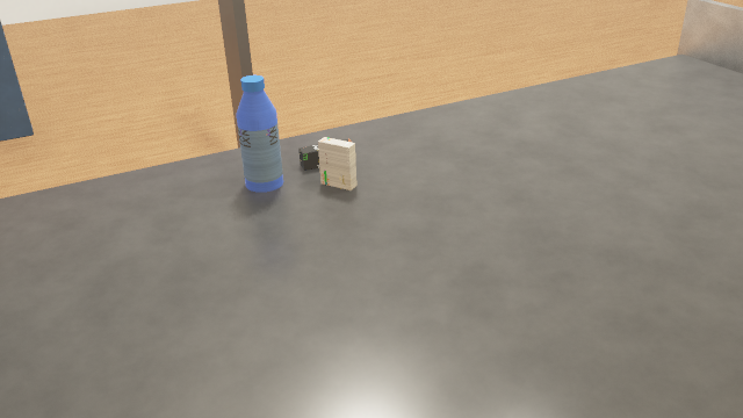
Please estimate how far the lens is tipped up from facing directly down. 60 deg
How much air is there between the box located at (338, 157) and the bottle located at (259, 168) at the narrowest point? 2.1 inches
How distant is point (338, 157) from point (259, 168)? 4.3 inches
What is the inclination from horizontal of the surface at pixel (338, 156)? 90 deg
